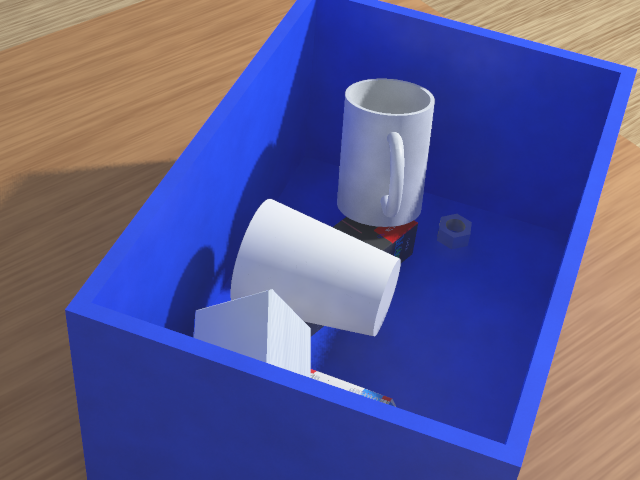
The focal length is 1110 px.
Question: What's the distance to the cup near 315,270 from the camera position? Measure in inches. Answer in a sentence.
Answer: Looking through the camera, the cup near 315,270 is about 29.2 inches away.

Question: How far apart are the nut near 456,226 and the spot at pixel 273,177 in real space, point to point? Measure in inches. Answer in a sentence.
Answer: The distance from the nut near 456,226 to the spot at pixel 273,177 is 6.2 inches.

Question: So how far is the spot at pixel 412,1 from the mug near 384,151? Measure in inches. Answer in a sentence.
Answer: The straight-line distance between the spot at pixel 412,1 and the mug near 384,151 is 16.1 inches.

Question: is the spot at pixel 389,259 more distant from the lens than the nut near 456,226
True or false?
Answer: false

